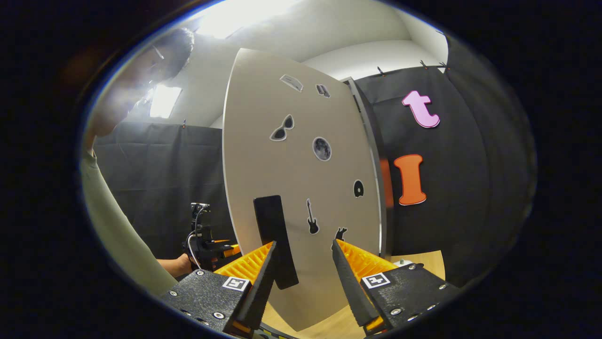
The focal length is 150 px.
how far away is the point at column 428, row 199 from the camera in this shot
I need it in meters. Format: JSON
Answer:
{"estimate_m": 0.528}
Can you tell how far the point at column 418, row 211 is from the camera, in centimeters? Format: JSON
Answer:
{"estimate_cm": 55.3}
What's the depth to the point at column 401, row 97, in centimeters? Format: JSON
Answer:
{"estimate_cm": 60.4}
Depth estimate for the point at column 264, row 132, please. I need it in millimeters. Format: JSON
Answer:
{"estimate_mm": 189}
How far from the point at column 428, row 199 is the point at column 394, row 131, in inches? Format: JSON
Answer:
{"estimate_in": 16.5}
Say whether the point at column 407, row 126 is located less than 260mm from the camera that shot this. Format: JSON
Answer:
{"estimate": false}
